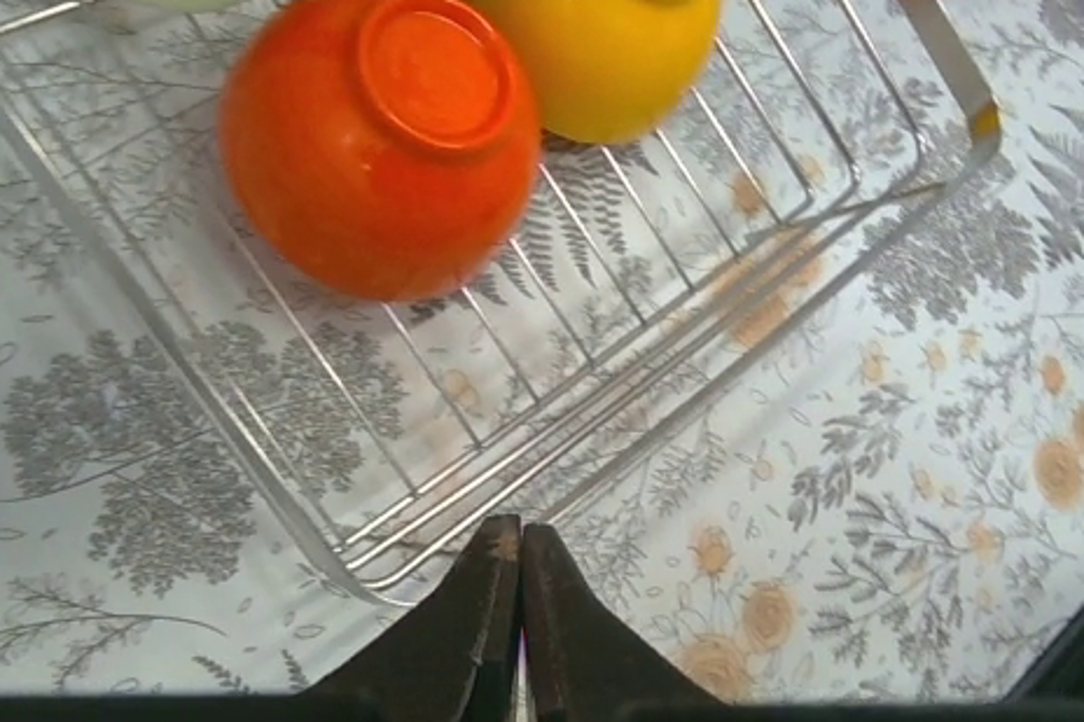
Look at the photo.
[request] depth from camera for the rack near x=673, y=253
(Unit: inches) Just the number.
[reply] 16.1
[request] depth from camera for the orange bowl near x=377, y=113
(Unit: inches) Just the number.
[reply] 10.4
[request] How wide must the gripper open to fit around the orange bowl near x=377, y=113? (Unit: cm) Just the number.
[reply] 9.7
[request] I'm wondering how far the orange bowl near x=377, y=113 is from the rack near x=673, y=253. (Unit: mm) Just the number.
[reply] 181
